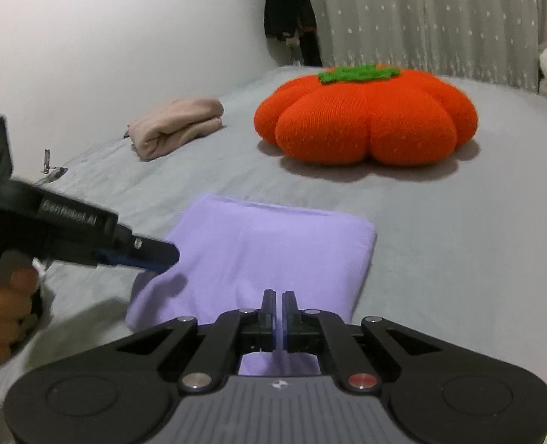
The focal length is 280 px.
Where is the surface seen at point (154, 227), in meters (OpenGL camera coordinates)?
(-0.149, -0.007, -0.332)

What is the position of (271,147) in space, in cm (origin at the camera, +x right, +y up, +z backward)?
(-0.4, 12.7, -47.1)

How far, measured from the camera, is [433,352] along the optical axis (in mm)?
65

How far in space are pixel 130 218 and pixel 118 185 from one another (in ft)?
0.60

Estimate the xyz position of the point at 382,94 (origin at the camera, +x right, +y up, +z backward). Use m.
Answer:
(0.141, 0.168, -0.323)

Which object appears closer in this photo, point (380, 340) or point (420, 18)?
point (380, 340)

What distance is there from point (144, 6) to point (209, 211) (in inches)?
73.46

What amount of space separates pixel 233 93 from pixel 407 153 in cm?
97.8

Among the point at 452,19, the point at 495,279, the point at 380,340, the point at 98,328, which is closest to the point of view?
the point at 380,340

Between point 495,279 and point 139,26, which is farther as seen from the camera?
point 139,26

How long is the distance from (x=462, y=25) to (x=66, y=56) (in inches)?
99.75

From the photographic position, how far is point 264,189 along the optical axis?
1.162 feet

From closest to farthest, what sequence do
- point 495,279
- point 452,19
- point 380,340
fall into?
point 380,340
point 495,279
point 452,19

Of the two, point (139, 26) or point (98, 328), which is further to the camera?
point (139, 26)

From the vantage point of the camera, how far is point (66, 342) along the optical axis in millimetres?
199

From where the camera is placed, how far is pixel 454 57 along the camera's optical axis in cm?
147.7

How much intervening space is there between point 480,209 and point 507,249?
65 mm

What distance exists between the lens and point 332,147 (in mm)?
335

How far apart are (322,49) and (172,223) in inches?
95.90

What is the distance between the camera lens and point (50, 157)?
1169 mm

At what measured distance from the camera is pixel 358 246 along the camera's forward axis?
223 mm

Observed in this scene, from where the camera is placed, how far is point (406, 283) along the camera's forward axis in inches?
7.70

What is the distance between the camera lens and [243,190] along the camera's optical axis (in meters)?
0.36
